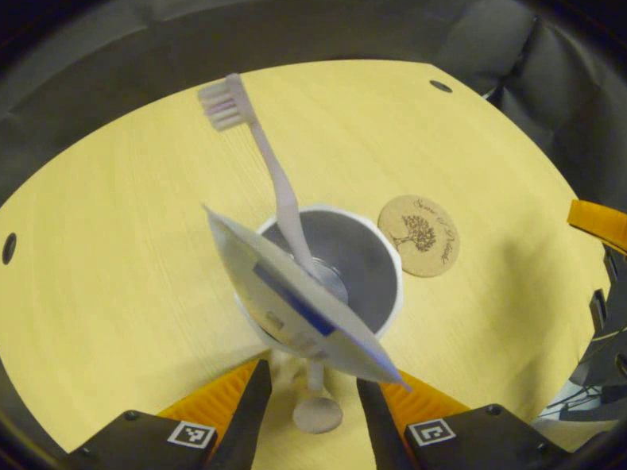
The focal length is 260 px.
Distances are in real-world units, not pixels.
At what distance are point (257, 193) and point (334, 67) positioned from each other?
0.393 metres

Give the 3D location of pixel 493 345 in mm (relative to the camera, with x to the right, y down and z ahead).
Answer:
(203, 134, 207)

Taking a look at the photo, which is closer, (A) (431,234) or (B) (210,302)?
(B) (210,302)

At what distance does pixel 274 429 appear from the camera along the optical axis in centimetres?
15.8

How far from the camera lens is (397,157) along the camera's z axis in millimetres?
304

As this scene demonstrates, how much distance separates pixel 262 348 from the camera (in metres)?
0.192

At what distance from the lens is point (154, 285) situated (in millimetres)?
203

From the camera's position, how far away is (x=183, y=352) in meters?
0.180

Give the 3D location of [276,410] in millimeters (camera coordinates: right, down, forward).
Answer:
(-32, 169, 167)

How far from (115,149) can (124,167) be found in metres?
0.065

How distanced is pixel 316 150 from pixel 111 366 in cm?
35.6

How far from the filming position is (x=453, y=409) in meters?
0.071

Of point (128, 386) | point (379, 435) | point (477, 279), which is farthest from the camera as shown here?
point (477, 279)

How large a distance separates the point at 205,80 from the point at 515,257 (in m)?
0.610

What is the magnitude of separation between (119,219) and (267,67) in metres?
0.422

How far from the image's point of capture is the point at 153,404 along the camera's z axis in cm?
15.1

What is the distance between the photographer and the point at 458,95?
444 mm

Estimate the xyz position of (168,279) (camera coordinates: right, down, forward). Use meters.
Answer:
(-0.136, 0.044, 0.207)

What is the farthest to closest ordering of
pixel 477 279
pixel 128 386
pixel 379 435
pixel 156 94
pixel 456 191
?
pixel 156 94, pixel 456 191, pixel 477 279, pixel 128 386, pixel 379 435

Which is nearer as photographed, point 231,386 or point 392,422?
point 392,422

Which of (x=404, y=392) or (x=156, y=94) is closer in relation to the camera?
(x=404, y=392)

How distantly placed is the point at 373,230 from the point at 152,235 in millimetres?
216

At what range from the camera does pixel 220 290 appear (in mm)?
209
